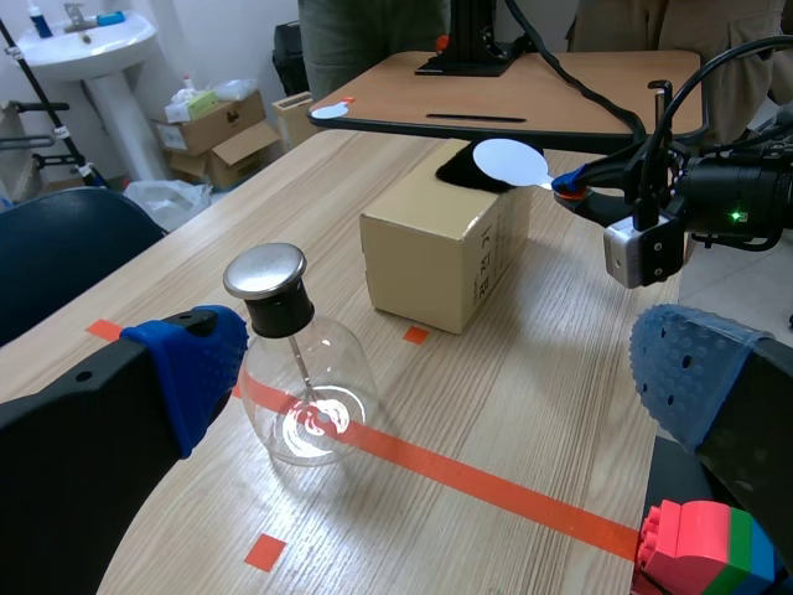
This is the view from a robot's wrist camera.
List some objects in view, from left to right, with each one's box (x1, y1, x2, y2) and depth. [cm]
dark blue chair: [0, 187, 166, 346]; 58.7 cm
black tripod: [0, 19, 107, 186]; 170.1 cm
white pedestal sink: [17, 11, 170, 181]; 184.2 cm
white plastic bag: [124, 181, 211, 232]; 199.6 cm
beige cardboard box: [155, 90, 266, 156]; 214.2 cm
beige cardboard box: [169, 121, 284, 190]; 213.8 cm
white plastic bag: [209, 79, 256, 102]; 218.2 cm
clear glass bottle: [224, 243, 377, 466]; 31.1 cm
beige cardboard box: [273, 92, 317, 150]; 200.1 cm
white paper disc: [311, 102, 348, 119]; 91.8 cm
beige cardboard box: [359, 140, 533, 333]; 39.6 cm
black monitor stand: [416, 0, 532, 77]; 106.0 cm
white paper disc: [473, 139, 553, 187]; 44.8 cm
colorful toy block: [633, 501, 774, 595]; 24.9 cm

